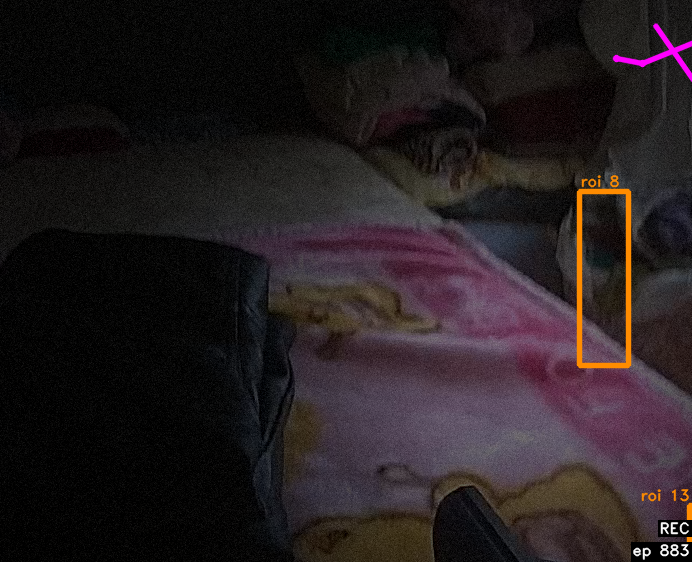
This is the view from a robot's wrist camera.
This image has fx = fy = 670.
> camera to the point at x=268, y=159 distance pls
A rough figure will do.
~150 cm.
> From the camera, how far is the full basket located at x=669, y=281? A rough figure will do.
~134 cm.
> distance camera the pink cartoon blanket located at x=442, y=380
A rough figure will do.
~50 cm.
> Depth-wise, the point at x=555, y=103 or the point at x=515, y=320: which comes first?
The point at x=515, y=320.
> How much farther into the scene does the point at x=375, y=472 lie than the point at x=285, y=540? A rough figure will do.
~9 cm.
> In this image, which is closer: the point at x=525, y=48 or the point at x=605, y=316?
The point at x=605, y=316.
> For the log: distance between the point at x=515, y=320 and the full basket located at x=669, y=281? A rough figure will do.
~93 cm.
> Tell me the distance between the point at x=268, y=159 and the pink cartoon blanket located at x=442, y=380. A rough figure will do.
~109 cm.
